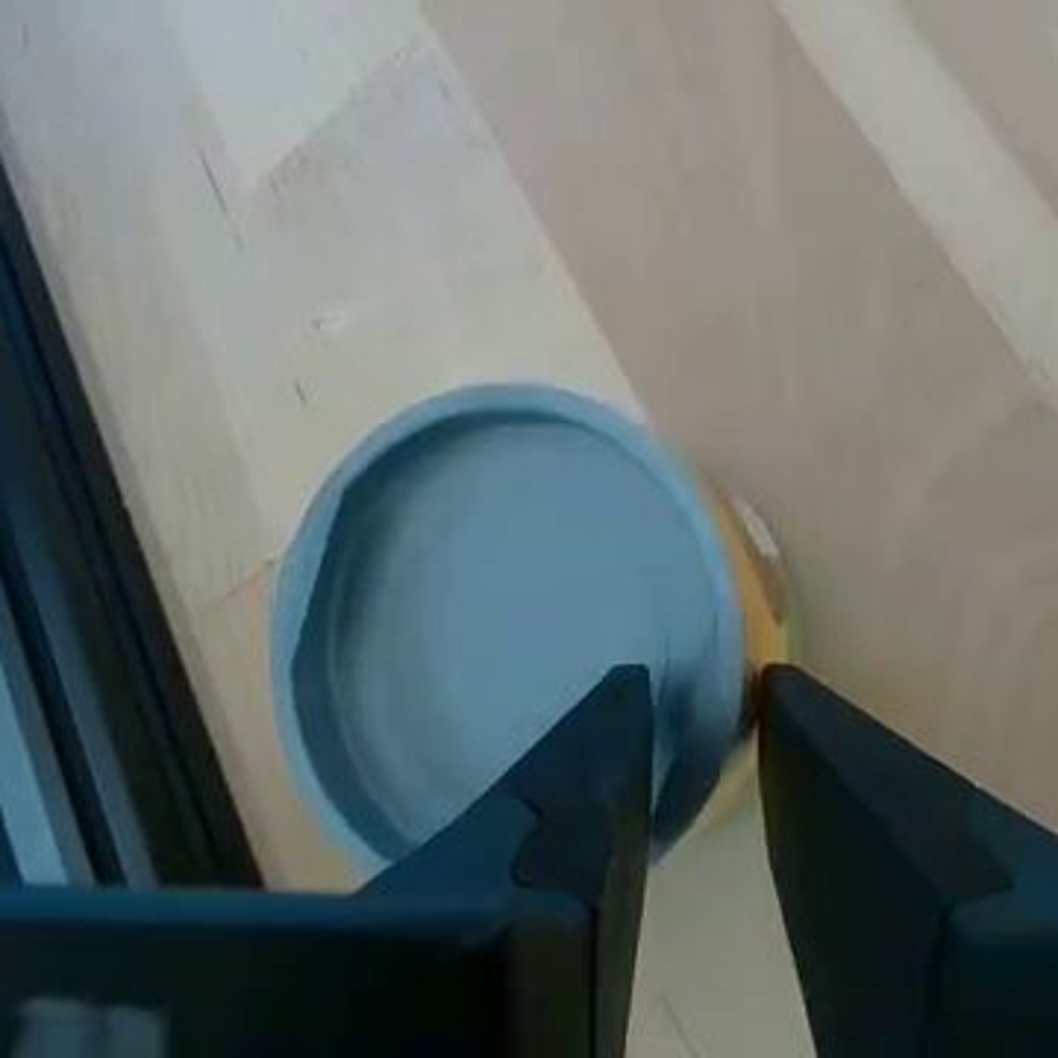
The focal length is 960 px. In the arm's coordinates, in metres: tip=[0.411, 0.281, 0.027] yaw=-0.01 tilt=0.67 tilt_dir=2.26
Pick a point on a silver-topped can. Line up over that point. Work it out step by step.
Silver-topped can: at (501, 603)
Spot straight below the gripper: (699, 705)
Gap right in the image ≈ -0.026 m
Gap up in the image ≈ 0.013 m
Image right, in the arm's axes = (cos(yaw), sin(yaw)) = (cos(-0.01), sin(-0.01)) = (1.000, -0.010)
Image up, in the arm's axes = (-sin(yaw), cos(yaw)) = (0.010, 1.000)
Move = gap right * image right + gap up * image up = -0.026 * (1.000, -0.010) + 0.013 * (0.010, 1.000) = (-0.026, 0.013) m
New position = tip + move = (0.411, 0.281) + (-0.026, 0.013) = (0.385, 0.294) m
Length of the move = sqrt((-0.026)^2 + 0.013^2) = 0.029 m
Lined up already (within 0.02 m)? 0.029 >= 0.02, so no
